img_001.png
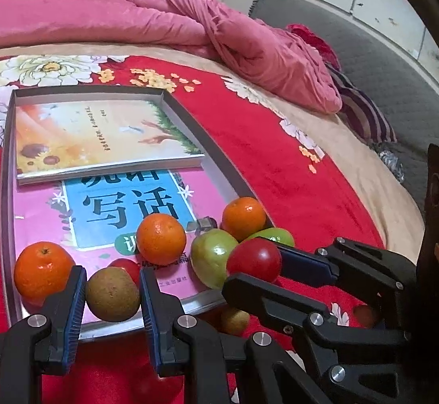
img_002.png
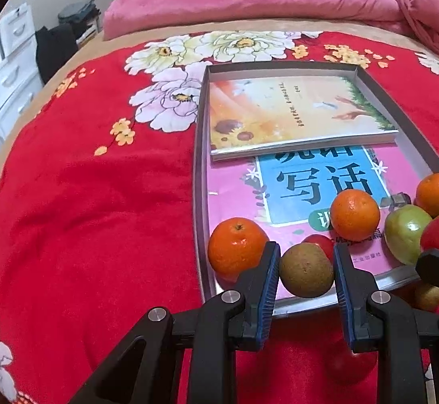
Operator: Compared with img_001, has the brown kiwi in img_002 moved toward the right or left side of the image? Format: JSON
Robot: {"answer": "right"}
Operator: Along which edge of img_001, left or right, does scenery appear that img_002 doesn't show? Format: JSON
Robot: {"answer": "right"}
